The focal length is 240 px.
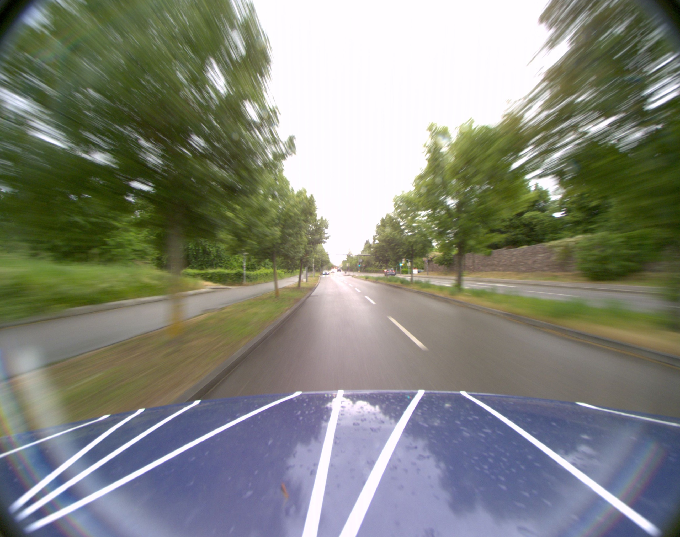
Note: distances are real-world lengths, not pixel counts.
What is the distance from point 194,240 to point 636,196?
8688 millimetres

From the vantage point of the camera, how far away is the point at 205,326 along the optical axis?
22.3 feet

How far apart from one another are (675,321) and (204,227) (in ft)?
30.3

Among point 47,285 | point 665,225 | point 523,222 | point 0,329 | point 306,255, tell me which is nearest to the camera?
point 665,225

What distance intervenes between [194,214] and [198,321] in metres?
3.99

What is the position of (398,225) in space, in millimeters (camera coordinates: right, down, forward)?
(4759, -3810, 19930)

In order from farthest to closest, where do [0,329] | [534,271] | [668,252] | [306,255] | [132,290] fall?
[534,271] → [306,255] → [132,290] → [0,329] → [668,252]

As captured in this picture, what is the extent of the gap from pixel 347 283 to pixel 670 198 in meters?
23.5

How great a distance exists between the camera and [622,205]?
422cm

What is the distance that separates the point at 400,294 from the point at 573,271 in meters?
17.5

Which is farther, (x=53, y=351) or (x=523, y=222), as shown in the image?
(x=523, y=222)

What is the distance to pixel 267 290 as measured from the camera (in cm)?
1748

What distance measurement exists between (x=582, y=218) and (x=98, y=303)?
35.8 m

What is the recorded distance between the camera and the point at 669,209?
14.0 ft

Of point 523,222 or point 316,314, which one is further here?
point 523,222

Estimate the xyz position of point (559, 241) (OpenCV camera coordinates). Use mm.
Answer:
(19985, -2692, 21880)

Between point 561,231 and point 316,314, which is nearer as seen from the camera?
point 316,314

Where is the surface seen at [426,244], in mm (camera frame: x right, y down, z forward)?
(6631, -2056, 18640)

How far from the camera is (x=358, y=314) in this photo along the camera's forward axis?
8809 mm

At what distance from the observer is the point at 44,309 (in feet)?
21.9

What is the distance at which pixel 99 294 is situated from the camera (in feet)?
27.7

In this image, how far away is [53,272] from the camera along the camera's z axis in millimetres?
8010

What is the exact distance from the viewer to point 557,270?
22.3 metres
